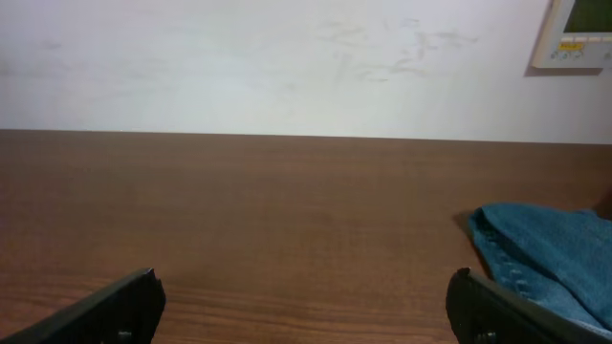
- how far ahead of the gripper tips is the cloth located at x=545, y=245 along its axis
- The cloth located at x=545, y=245: 7 inches.
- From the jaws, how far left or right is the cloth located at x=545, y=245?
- I'd say 10 inches right.
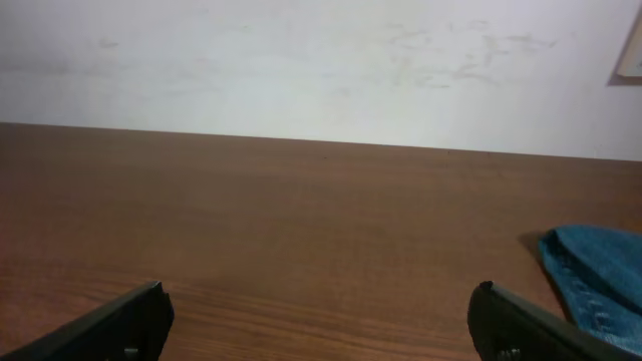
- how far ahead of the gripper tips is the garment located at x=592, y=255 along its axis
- The garment located at x=592, y=255: 7 inches.
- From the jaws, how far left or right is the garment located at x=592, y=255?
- I'd say 10 inches right.
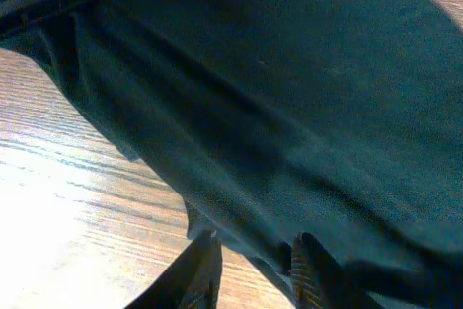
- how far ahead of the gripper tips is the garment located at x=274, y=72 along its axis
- The garment located at x=274, y=72: 3 inches.
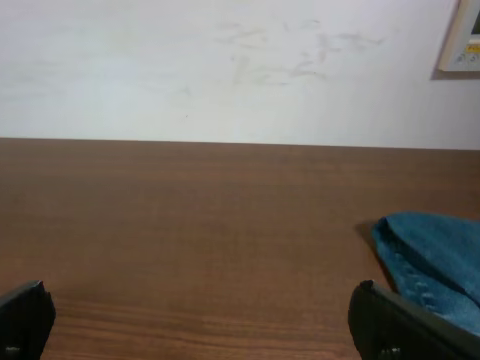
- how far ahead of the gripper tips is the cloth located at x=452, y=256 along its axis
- The cloth located at x=452, y=256: 7 inches.
